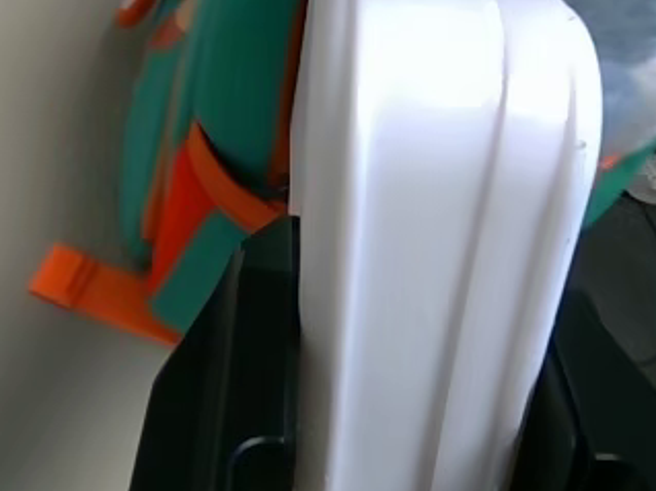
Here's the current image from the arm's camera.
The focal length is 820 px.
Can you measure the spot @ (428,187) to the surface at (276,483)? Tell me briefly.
About 34 mm apart.
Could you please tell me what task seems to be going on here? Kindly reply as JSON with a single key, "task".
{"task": "holding or moving a glossy white object"}
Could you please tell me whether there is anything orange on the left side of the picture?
Yes, there are orange parts on the left side of the picture.
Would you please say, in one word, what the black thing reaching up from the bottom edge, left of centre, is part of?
Gripper
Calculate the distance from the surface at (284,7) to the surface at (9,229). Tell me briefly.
They're about 214 mm apart.
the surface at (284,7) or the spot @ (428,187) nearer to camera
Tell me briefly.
The spot @ (428,187) is nearer the lens.
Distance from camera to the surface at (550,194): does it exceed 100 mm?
nope
